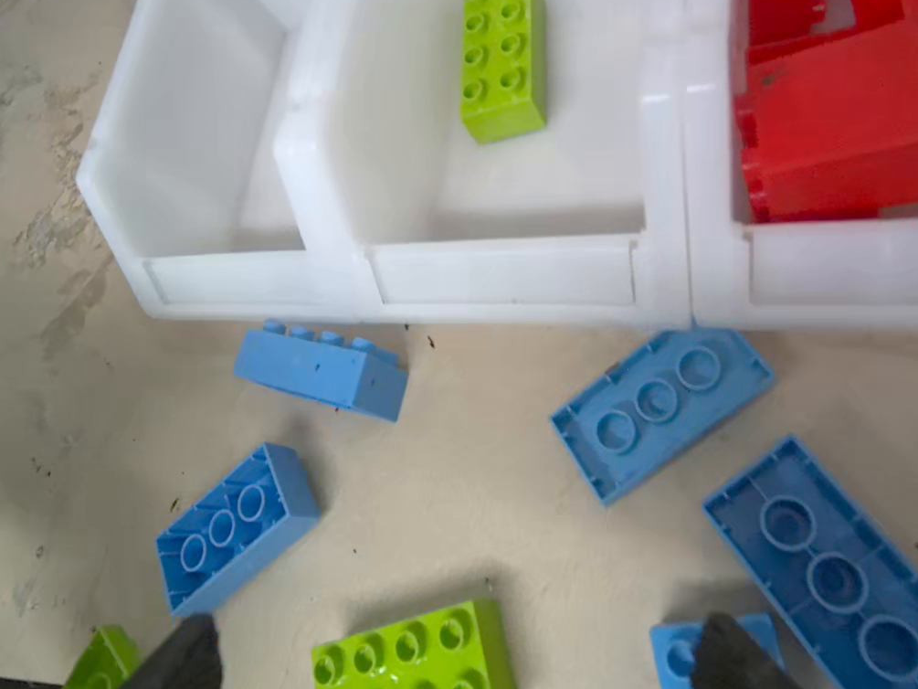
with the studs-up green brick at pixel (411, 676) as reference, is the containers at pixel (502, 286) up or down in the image Up.
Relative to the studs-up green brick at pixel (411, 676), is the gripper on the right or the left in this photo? Right.
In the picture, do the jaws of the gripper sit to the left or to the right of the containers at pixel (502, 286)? Left.
